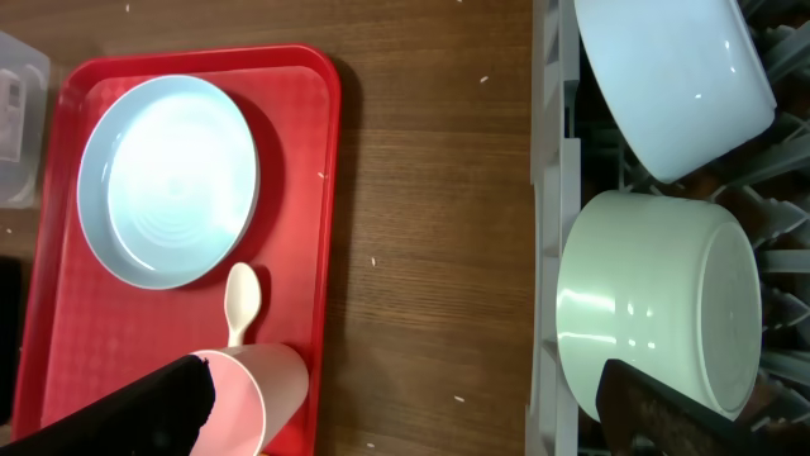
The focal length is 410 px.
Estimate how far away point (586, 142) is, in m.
0.27
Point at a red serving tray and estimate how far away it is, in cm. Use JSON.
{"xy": [110, 329], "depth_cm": 37.2}
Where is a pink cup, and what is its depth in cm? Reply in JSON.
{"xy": [260, 374], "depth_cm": 25.2}
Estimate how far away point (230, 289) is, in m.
0.34
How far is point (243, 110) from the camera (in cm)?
35.9
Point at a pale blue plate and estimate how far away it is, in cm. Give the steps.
Location: (167, 194)
Opposite edges: (168, 76), (168, 288)
Size in the image = 288 - 76 = 212 px
True size ≈ 18.9 cm
Distance = focal length · true size / size in the image = 410 · 18.9 / 212 = 36.6 cm
